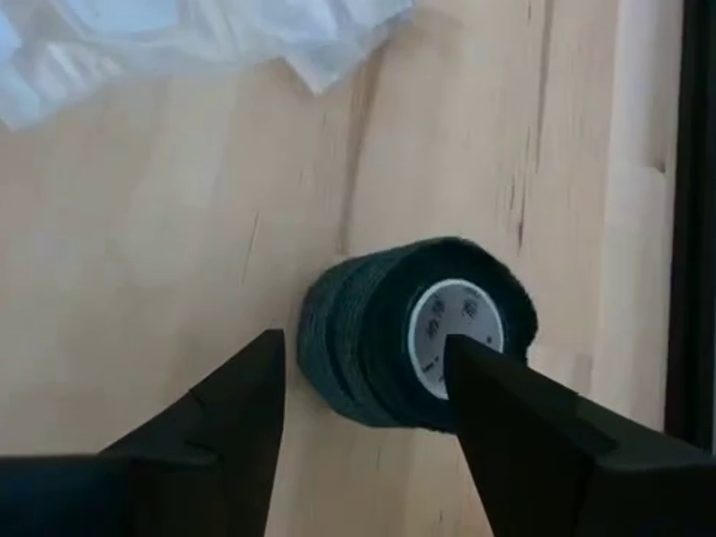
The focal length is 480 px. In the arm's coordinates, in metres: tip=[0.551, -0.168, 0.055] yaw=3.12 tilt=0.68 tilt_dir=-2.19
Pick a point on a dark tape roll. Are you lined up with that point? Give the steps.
Dark tape roll: at (406, 337)
Where the gripper would land if lowered vertically: (323, 353)
Offset right in the picture ≈ 0.012 m
Offset up in the picture ≈ 0.003 m
Picture right, in the arm's axes = (cos(yaw), sin(yaw)) = (cos(3.12), sin(3.12)) = (-1.000, 0.022)
Picture up, in the arm's axes = (-sin(yaw), cos(yaw)) = (-0.022, -1.000)
Move = offset right × picture right + offset up × picture up = 0.012 × (-1.000, 0.022) + 0.003 × (-0.022, -1.000) = (-0.012, -0.003) m
Target = tip + move = (0.551, -0.168) + (-0.012, -0.003) = (0.539, -0.171) m
Distance to move = √((-0.012)² + (-0.003)²) = 0.012 m
Lined up (within 0.02 m)? 0.012 < 0.02, so yes
